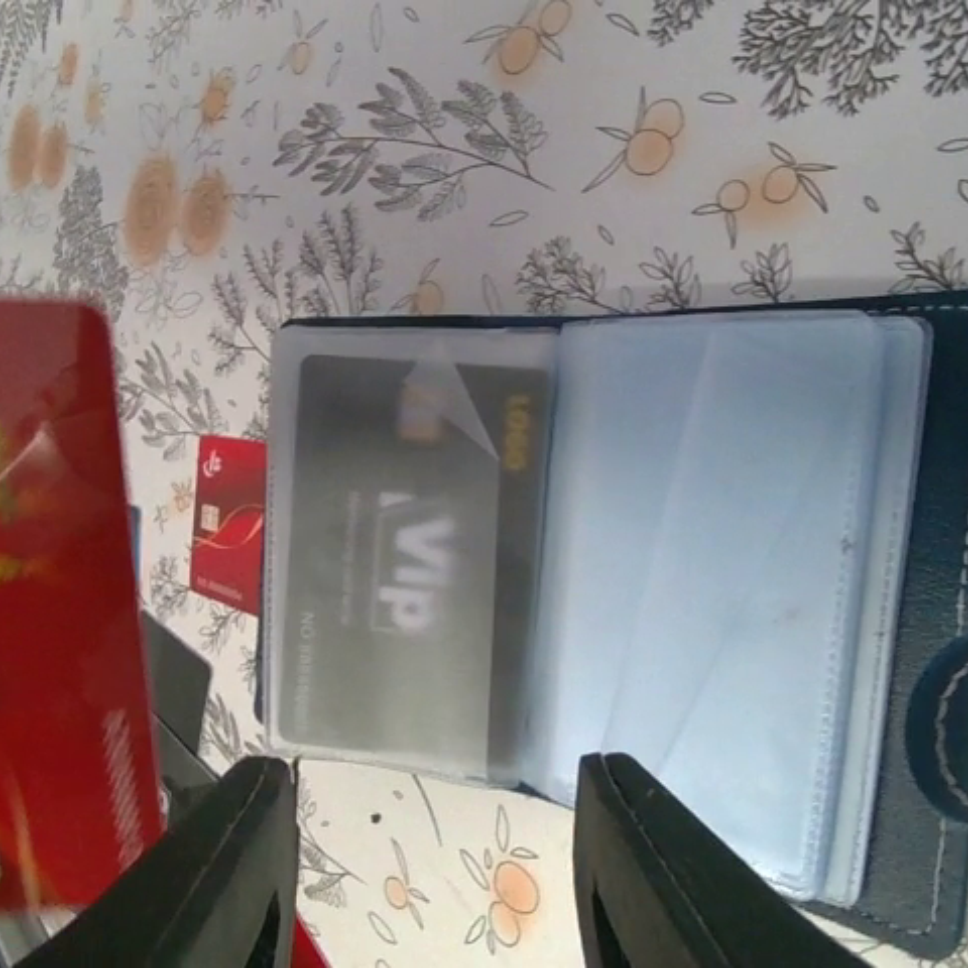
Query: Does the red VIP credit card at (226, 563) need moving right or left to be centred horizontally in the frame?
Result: Right
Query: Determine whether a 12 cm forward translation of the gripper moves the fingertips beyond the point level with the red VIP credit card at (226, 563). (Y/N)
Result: N
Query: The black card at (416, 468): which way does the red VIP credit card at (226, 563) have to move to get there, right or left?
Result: Right
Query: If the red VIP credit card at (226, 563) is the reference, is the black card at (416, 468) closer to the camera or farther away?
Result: Closer
